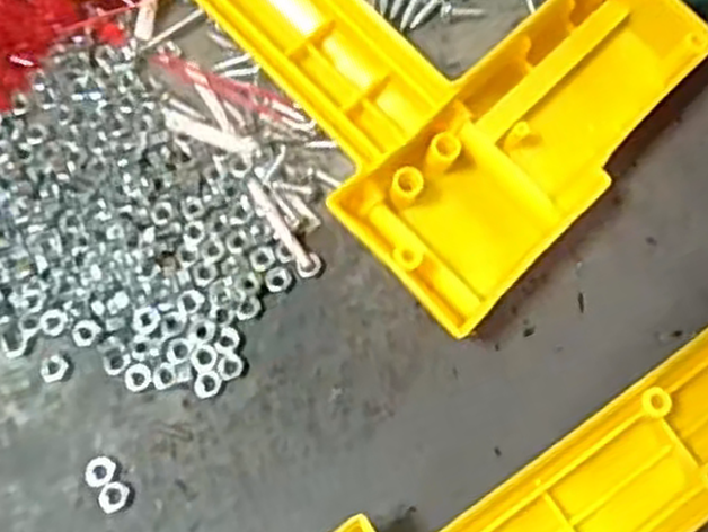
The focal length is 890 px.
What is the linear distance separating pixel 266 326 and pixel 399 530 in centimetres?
6.3

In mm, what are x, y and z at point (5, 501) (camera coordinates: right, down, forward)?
(-86, 58, 236)

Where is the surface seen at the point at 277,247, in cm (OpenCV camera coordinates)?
(-2.0, -0.6, 25.0)

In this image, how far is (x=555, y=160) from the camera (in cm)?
25.0

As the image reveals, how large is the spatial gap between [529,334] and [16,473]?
13.6cm

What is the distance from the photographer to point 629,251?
0.809 ft

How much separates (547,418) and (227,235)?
0.101 m

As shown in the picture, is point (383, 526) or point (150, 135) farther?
point (150, 135)

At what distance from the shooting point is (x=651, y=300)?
242mm

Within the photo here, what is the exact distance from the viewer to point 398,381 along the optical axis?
24.0 centimetres

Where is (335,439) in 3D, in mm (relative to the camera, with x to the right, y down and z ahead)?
(-4, 44, 237)

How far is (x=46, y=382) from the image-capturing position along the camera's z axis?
0.800 ft

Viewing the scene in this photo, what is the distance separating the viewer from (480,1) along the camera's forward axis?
0.903ft

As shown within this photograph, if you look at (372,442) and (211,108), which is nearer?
(372,442)

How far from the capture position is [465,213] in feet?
0.804

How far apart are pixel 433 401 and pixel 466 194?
0.188 ft

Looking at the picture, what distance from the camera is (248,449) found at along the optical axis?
0.777 ft

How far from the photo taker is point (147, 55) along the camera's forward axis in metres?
0.272

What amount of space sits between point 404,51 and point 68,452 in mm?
135

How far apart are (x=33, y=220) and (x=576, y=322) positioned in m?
0.151

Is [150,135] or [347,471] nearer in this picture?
[347,471]
